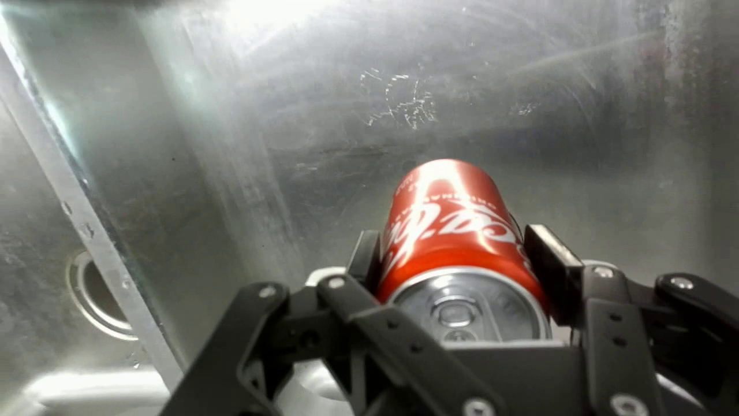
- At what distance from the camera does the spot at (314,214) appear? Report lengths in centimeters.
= 36.5
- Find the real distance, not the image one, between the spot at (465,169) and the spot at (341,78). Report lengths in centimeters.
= 16.2
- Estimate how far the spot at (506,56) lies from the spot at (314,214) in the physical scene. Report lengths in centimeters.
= 19.5
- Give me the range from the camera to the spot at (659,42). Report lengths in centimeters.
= 25.8
